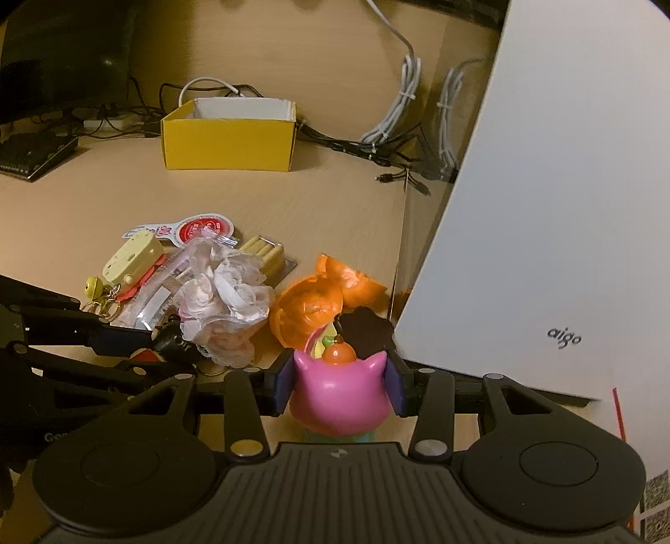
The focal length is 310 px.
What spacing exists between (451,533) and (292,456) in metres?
0.034

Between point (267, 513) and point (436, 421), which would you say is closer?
point (267, 513)

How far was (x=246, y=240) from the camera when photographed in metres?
0.333

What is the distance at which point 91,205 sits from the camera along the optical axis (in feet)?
1.092

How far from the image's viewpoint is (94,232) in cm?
29.1

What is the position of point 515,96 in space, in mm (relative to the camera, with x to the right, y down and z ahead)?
(73, -82, 97)

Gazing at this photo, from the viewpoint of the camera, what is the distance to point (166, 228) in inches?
12.27

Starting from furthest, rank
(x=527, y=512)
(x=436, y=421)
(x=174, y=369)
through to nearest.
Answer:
(x=174, y=369), (x=436, y=421), (x=527, y=512)

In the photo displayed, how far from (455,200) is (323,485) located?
127 millimetres

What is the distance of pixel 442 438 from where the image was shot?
0.060 meters

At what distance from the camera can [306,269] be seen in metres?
0.316

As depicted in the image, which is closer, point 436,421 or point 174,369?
point 436,421

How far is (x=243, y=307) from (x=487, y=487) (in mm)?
169

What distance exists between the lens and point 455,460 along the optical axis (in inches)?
2.15

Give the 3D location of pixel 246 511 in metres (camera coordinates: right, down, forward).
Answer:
(-0.015, 0.036, 0.040)

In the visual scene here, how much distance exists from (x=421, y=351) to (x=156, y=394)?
0.522ft

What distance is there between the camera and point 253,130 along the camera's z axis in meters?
0.414
